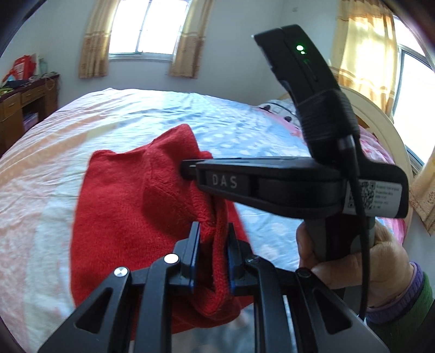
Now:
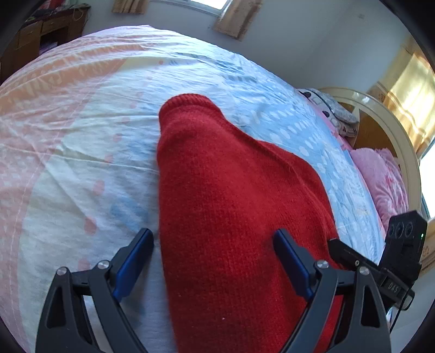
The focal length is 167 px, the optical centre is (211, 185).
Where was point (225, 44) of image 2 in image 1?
[181, 87]
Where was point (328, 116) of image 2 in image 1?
[289, 120]
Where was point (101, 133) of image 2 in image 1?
[76, 183]
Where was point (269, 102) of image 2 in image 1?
[207, 130]
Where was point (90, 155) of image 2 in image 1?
[71, 194]
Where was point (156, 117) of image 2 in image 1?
hidden
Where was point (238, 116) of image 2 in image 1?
hidden
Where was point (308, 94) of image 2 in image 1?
[268, 107]
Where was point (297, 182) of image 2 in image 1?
hidden
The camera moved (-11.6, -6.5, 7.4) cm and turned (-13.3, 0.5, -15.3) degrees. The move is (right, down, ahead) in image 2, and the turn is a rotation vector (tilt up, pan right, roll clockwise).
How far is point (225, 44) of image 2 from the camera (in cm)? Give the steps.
Match in image 1: (181, 87)
Lens distortion: too large to triangulate
Estimated depth ≈ 132.8 cm
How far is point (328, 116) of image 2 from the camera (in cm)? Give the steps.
Match in image 1: (289, 120)
Lens distortion: too large to triangulate
Estimated depth ≈ 94.5 cm
